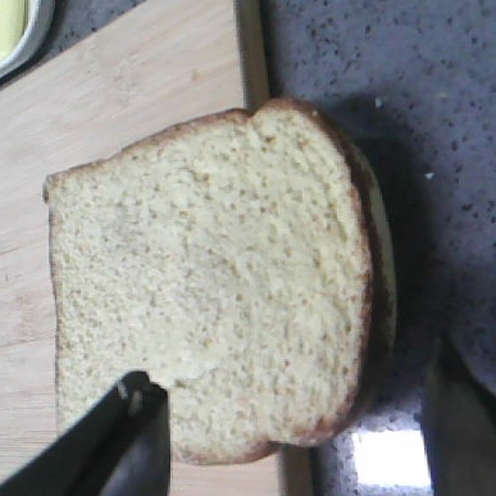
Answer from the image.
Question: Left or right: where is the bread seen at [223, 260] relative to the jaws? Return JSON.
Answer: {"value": "left"}

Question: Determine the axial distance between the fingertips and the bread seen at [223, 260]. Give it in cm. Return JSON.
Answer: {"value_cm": 8.8}

